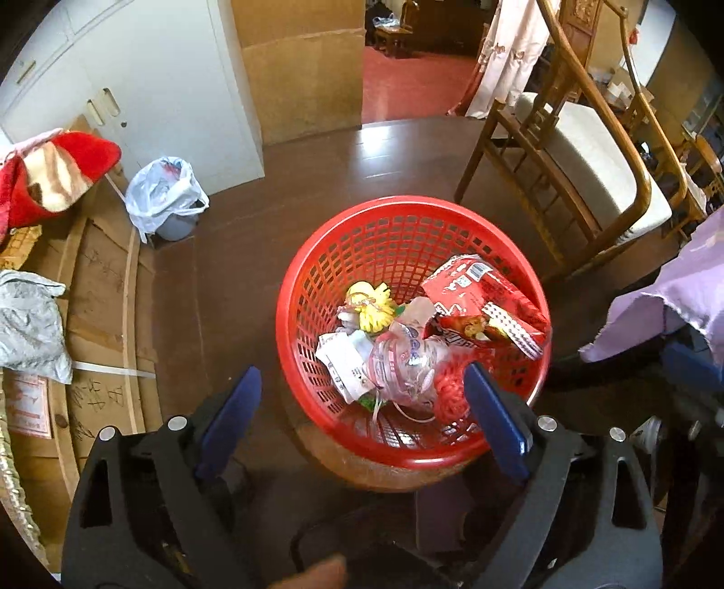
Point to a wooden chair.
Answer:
(588, 149)

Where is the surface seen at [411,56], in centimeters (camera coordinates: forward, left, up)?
(189.7, -45.4, 216.9)

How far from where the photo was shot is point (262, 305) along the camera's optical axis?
2.468ft

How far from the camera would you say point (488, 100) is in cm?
124.5

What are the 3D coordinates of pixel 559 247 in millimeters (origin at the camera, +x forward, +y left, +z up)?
(550, -478, 102)

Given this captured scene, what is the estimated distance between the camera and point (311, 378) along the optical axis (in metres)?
0.190

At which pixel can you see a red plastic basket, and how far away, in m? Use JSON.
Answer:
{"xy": [379, 235], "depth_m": 0.248}

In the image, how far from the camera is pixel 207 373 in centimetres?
66.6

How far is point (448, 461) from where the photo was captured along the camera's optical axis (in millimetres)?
147

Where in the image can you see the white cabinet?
(135, 90)

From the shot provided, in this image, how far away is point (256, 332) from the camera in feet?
2.362

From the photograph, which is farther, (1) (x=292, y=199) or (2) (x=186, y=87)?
(1) (x=292, y=199)

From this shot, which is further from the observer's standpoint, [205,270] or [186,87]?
[205,270]

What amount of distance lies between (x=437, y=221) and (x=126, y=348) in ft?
2.583

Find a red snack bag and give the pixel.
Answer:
(480, 308)

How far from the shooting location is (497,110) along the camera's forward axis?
569mm

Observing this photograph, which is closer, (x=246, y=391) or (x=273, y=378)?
(x=246, y=391)

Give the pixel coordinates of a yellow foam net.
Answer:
(373, 308)

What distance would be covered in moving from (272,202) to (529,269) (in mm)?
884

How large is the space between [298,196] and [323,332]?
77.2 cm

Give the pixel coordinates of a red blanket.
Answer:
(54, 176)

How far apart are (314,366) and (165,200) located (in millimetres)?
777

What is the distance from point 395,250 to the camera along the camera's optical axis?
269 millimetres
